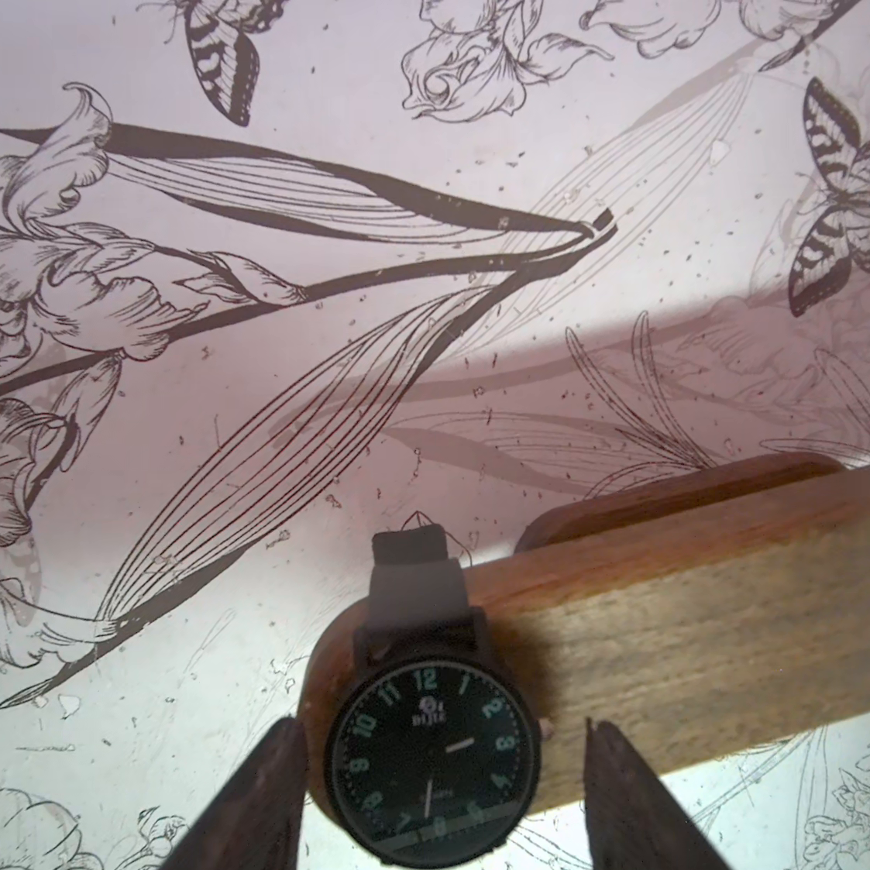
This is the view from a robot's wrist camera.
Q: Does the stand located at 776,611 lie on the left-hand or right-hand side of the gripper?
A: right
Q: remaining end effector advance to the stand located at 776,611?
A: 2.3 centimeters
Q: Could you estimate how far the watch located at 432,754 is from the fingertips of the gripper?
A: 0.5 centimeters
